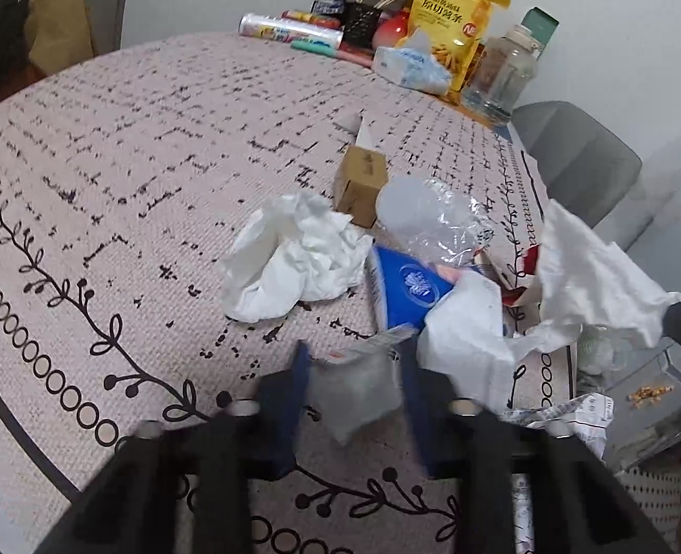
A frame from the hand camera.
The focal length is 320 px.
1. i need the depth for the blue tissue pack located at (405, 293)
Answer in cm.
The camera is 14.7 centimeters from the blue tissue pack located at (405, 293).
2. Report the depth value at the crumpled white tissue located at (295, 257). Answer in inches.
It's about 5.1 inches away.
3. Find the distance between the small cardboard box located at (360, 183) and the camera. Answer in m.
The depth is 0.174 meters.
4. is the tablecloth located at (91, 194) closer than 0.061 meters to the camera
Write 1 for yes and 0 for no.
0
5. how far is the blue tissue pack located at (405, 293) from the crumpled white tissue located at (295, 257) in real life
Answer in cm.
5.4 centimeters or so.
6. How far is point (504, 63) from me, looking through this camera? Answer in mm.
About 457 millimeters.
